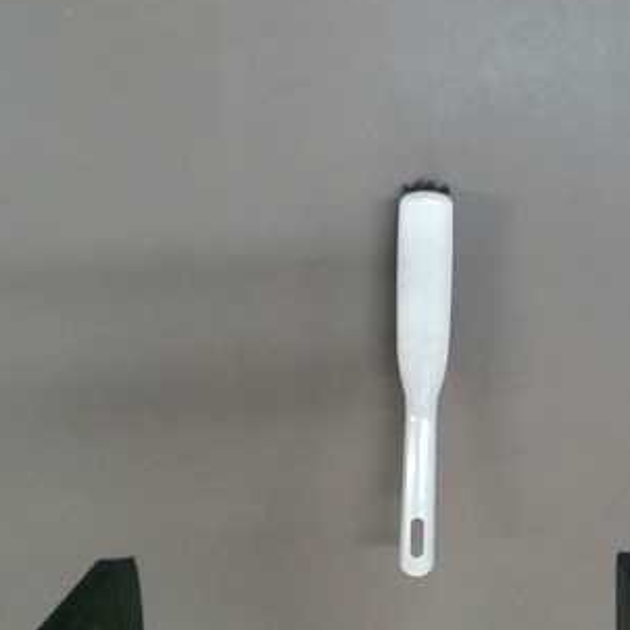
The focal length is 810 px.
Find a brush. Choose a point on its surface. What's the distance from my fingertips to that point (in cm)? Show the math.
Where the fingertips would meet: at (379, 568), depth ≈ 16.4 cm
Brush: at (424, 334), depth ≈ 58.3 cm
Forward = object depth - fingertip depth = 58.3 - 16.4 = 41.9 cm
Right of the fingertips ≈ 0.5 cm
Down from the fingertips ≈ -1.6 cm
Total distance = √(forward² + right² + down²) = √(41.9² + 0.5² + (-1.6)²) = 41.9 cm
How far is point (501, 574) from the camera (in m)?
0.67
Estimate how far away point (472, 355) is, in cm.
63.6
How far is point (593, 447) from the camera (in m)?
0.65
